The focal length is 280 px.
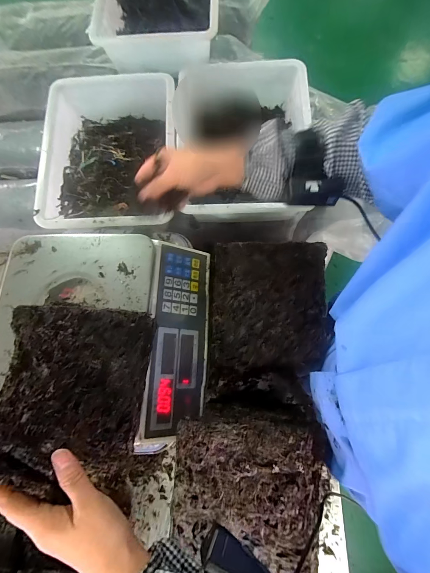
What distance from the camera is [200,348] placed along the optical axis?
1.635 ft

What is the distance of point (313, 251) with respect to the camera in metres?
0.45

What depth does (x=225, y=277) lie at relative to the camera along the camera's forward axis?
0.47m

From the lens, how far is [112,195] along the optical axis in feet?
1.99

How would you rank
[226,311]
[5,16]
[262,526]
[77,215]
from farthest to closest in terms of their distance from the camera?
[5,16], [77,215], [226,311], [262,526]

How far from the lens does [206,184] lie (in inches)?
14.80

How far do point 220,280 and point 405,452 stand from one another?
330mm

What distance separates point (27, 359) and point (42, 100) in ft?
2.49

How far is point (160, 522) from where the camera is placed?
576 mm

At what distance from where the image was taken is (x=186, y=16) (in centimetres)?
68.2

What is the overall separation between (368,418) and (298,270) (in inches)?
10.48

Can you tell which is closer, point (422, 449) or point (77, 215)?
point (422, 449)

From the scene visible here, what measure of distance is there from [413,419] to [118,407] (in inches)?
12.38

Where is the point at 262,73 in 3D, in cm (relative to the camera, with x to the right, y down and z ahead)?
(10.6, -47.2, 62.9)

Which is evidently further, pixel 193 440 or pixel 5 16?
pixel 5 16

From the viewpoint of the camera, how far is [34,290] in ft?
1.47

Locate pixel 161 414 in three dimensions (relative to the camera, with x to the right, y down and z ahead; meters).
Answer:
(-0.084, 0.200, 0.444)

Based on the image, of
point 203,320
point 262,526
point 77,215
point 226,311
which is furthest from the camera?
point 77,215

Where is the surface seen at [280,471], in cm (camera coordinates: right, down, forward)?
(8.3, 23.4, 35.9)

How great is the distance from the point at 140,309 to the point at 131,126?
50.8cm

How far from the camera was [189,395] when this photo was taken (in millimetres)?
468

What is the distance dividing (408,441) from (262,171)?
0.31 meters
